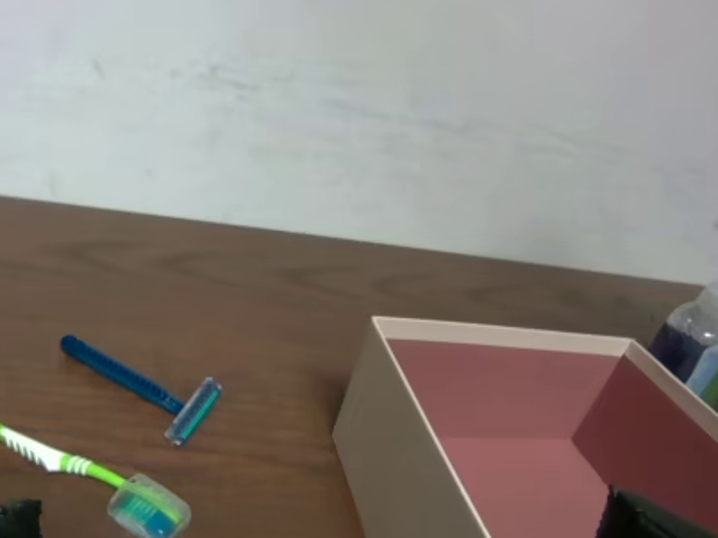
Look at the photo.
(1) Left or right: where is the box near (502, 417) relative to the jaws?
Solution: Right
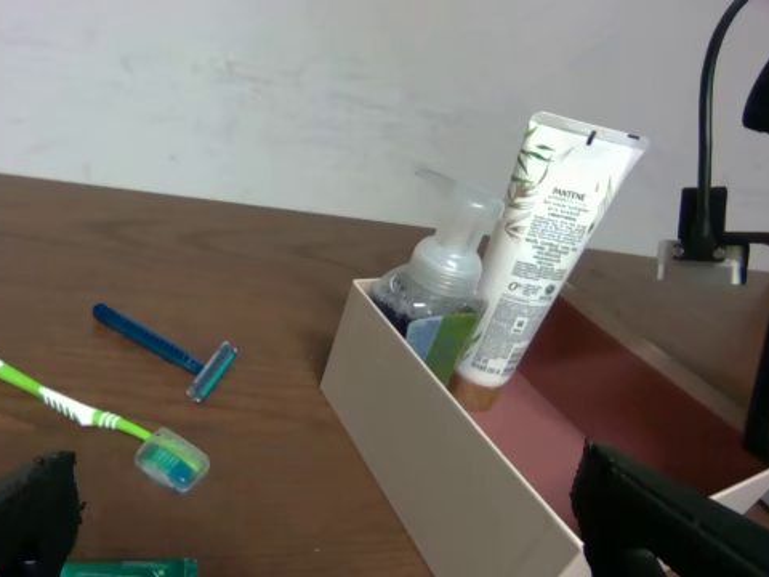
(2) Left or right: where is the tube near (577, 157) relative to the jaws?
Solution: Right
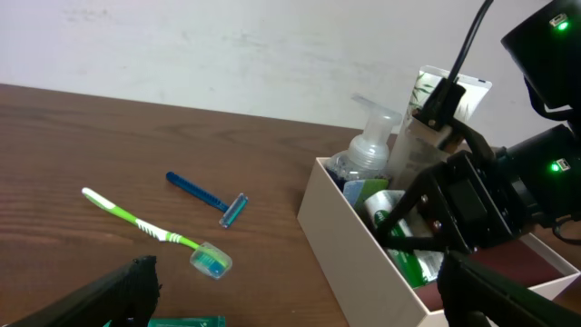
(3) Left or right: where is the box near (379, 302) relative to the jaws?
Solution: Right
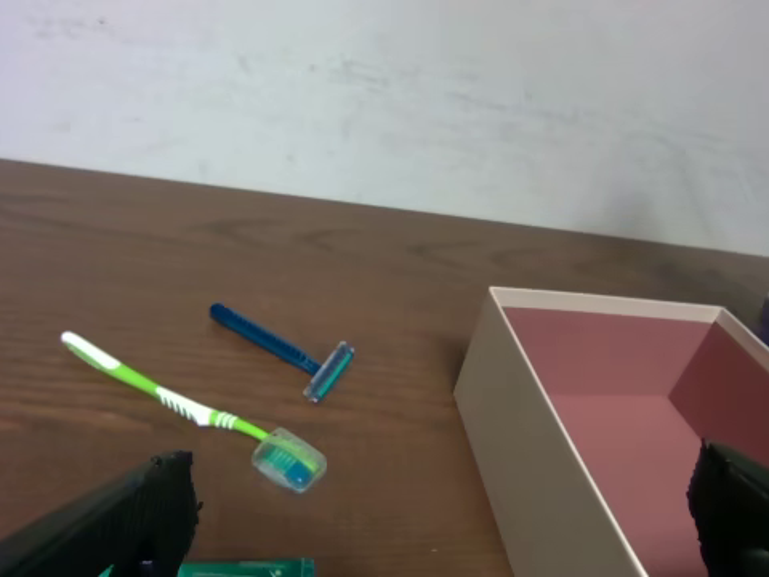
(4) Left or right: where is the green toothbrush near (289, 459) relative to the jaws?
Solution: Left
